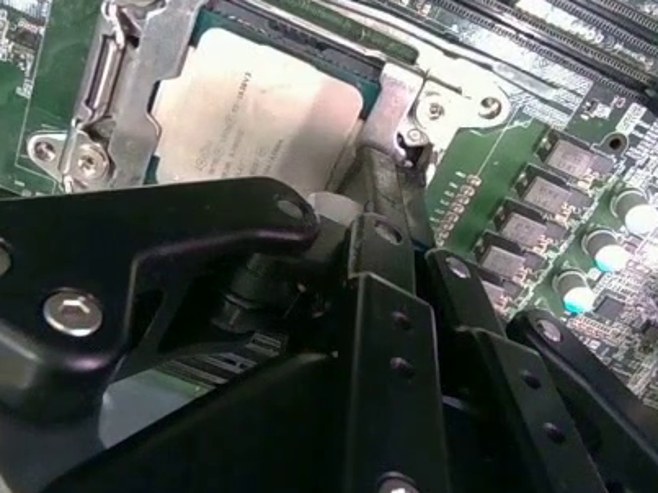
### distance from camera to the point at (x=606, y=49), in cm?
14.1 cm

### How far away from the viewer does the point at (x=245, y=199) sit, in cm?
11.0 cm

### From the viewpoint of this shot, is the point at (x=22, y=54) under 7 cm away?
No

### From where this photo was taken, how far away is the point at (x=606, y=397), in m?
0.110 m

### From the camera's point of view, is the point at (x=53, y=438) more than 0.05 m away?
Yes

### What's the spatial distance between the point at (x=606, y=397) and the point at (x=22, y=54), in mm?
145 mm

